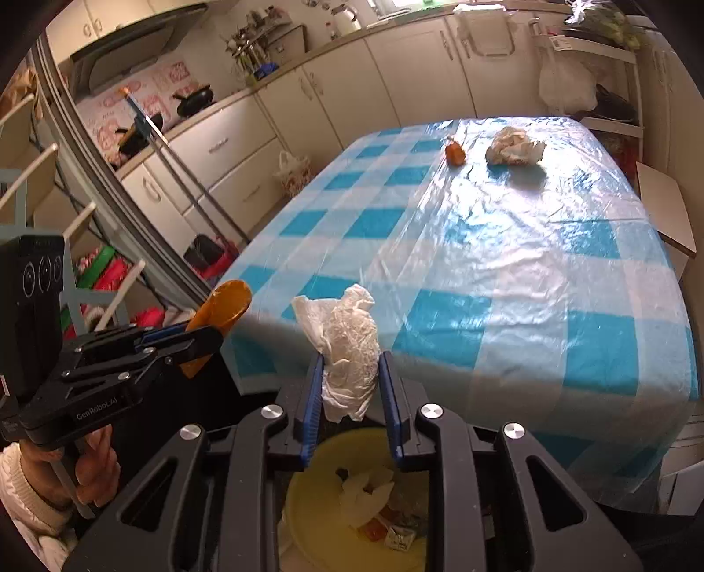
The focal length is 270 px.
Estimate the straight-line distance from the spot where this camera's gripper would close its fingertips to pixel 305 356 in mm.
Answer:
110

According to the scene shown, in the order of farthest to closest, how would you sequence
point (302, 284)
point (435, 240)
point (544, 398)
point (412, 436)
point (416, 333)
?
point (302, 284) → point (435, 240) → point (416, 333) → point (544, 398) → point (412, 436)

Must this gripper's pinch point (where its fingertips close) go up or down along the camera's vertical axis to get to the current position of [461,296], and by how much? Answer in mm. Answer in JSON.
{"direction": "up", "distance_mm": 35}

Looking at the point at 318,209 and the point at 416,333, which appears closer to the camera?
the point at 416,333

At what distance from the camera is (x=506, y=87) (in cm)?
70.3

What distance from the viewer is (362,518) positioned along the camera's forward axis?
346 mm

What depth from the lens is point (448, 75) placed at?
792mm

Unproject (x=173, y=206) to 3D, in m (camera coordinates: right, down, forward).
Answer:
(-0.811, -0.404, 0.988)

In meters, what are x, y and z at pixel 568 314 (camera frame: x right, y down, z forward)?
(0.141, 0.013, 0.135)

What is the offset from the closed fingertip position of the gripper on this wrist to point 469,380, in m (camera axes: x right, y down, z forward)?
(0.069, 0.014, 0.015)

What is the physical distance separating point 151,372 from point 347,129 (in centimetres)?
144.7

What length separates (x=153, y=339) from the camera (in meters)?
0.144

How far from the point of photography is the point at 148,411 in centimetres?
22.2

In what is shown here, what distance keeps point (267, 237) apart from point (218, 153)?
1144 millimetres

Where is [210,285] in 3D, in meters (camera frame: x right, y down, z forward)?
(-0.481, -0.033, 0.833)

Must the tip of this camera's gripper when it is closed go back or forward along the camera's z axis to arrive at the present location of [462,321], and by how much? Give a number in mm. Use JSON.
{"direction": "forward", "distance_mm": 39}

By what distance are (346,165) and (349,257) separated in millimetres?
276

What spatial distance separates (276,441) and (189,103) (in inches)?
70.88

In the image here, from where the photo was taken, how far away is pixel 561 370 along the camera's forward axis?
116 mm

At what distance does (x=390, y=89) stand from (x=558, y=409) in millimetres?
1312

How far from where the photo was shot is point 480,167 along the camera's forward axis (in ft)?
0.959

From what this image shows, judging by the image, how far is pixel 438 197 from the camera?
279 mm

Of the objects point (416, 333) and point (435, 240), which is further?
point (435, 240)

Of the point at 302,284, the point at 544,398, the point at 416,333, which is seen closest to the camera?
the point at 544,398

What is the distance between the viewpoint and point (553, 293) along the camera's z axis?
0.150 m

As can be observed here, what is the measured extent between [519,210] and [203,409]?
417 millimetres

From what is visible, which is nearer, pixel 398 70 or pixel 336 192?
pixel 336 192
